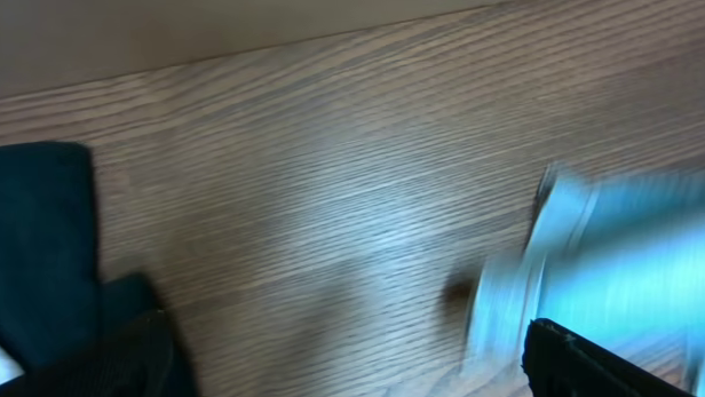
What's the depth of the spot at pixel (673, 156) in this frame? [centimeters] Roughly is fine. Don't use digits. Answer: Thirty centimetres
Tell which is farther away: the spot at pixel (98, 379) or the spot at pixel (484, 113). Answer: The spot at pixel (484, 113)
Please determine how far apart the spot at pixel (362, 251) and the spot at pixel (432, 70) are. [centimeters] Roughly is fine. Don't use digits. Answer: Fifteen centimetres
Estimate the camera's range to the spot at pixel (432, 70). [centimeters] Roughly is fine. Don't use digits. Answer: Twenty-nine centimetres
